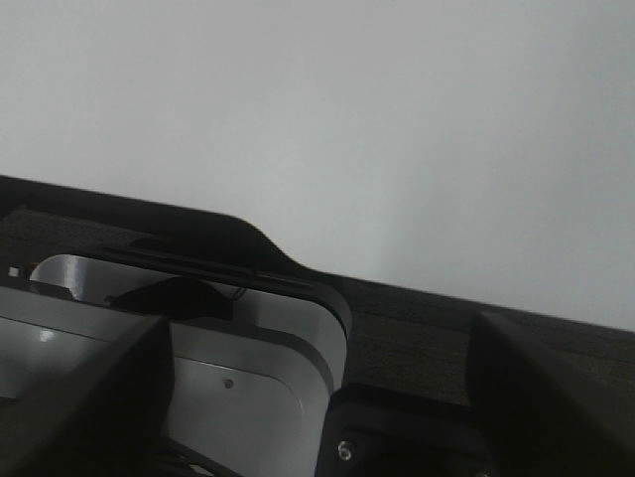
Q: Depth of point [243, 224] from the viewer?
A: Approximately 0.325 m.
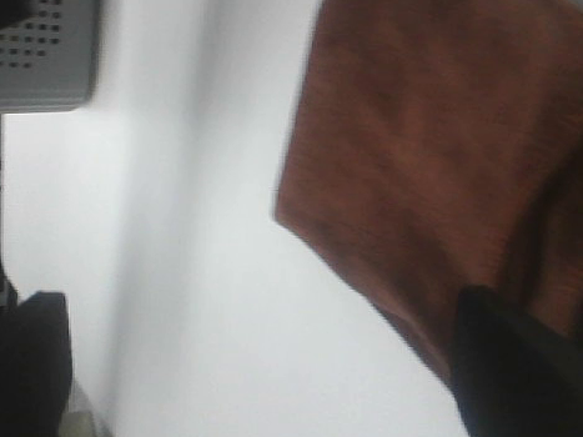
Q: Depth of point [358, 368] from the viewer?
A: Approximately 0.309 m.
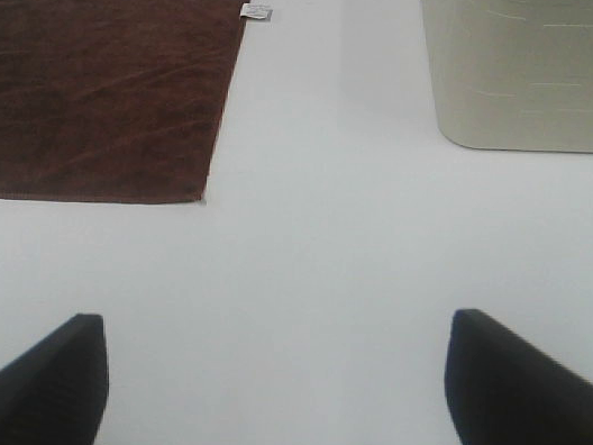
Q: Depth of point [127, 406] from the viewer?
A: Approximately 0.359 m.
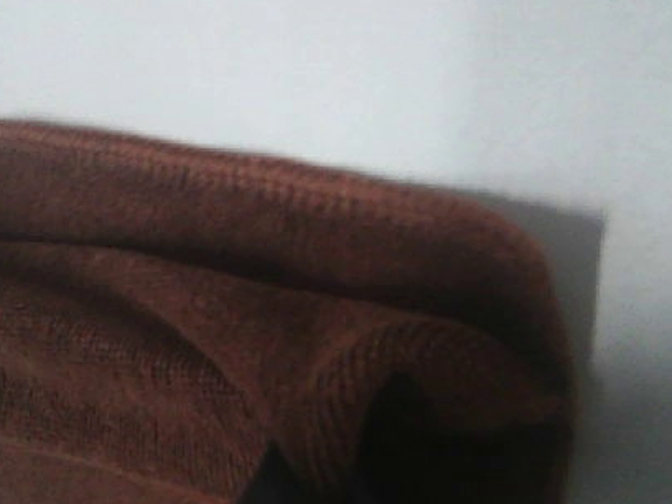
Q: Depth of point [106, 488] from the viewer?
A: Approximately 0.173 m.
